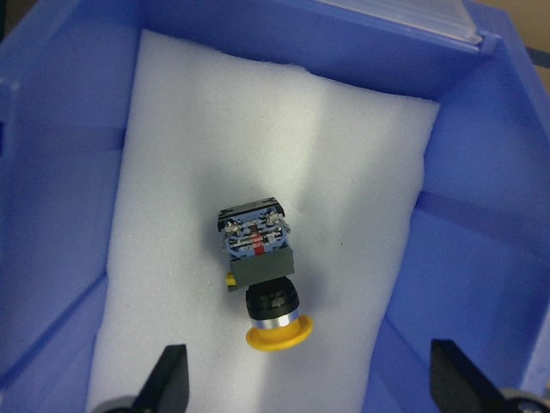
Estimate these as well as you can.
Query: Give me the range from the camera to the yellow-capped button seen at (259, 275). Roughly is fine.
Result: 21 cm or so.
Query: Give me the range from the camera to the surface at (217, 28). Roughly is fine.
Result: 20 cm or so.
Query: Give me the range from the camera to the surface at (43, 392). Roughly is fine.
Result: 16 cm or so.
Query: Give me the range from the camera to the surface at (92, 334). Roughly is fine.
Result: 22 cm or so.
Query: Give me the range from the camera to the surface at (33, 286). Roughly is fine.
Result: 14 cm or so.
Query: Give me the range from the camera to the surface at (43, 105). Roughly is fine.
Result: 12 cm or so.
